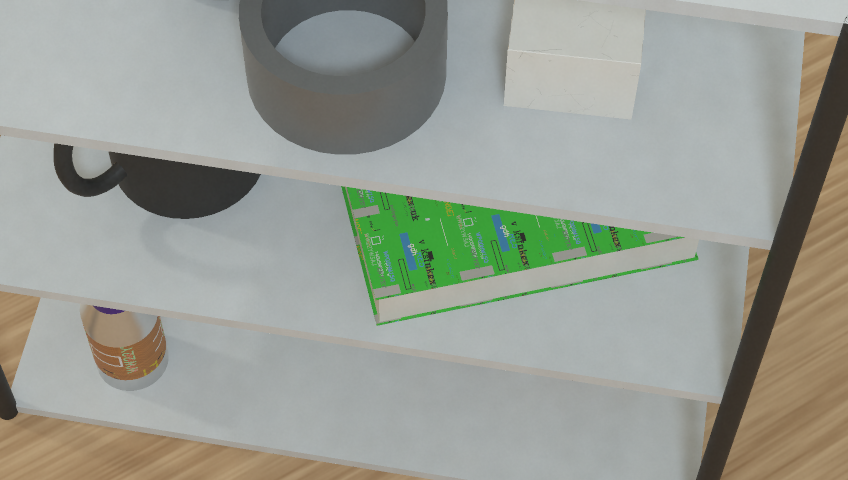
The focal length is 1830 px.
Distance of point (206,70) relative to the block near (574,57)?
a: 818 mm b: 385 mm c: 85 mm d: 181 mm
d
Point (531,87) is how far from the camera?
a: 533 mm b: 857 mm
b
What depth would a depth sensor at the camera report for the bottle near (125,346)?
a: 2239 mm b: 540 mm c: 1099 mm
c
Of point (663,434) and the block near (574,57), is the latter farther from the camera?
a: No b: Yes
a
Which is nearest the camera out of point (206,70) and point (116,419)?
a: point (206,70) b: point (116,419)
a
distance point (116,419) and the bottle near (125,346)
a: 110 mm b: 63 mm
b
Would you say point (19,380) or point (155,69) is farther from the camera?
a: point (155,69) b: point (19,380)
b
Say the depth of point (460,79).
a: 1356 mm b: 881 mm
b
